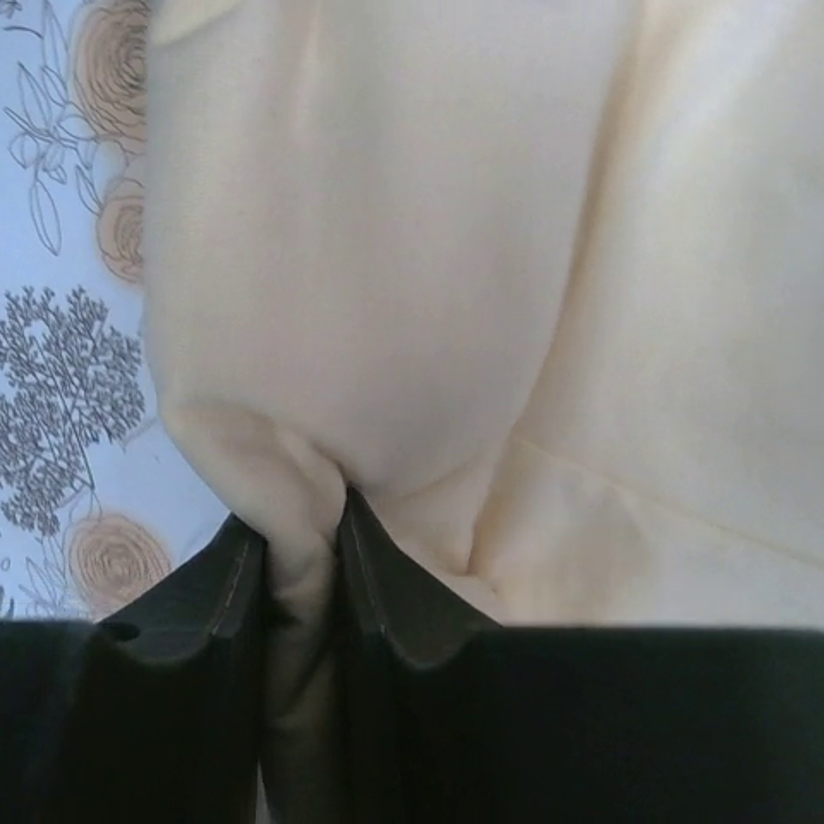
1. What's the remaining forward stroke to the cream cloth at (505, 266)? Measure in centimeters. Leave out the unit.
3.3
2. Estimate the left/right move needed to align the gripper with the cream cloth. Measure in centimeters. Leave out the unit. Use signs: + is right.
4.1
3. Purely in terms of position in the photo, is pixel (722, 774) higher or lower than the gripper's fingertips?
lower
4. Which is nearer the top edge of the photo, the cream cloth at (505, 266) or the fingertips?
the cream cloth at (505, 266)
